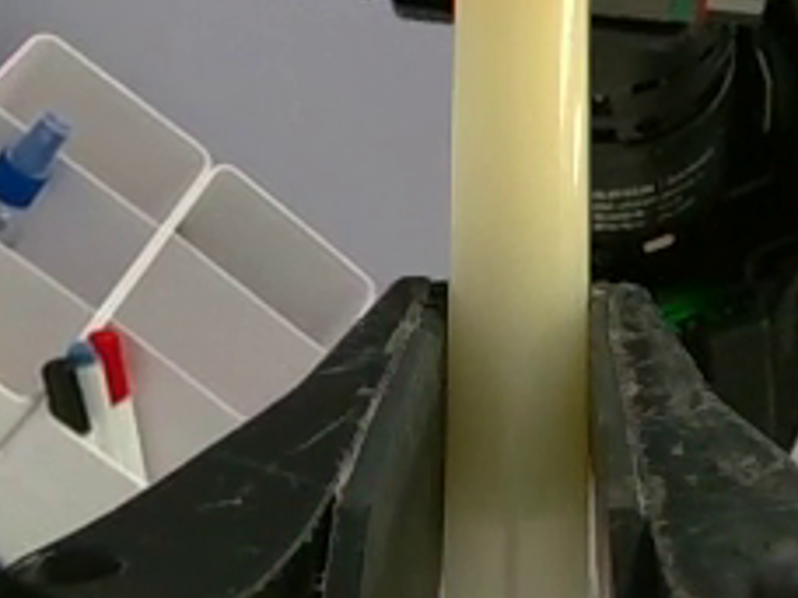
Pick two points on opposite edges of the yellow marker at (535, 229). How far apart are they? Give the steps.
Actual size ≈ 1.3 cm
Edges: (453, 229), (586, 229)
Apparent size = 586 - 453 = 133 px
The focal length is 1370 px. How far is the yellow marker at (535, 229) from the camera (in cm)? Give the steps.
Depth = focal length · actual size / apparent size = 1370 · 1.3 / 133 = 13.4 cm
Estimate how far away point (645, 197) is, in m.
0.303
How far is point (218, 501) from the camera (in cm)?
8.5
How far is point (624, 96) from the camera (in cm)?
27.4
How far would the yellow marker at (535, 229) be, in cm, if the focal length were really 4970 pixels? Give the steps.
Depth = focal length · actual size / apparent size = 4970 · 1.3 / 133 = 48.6 cm
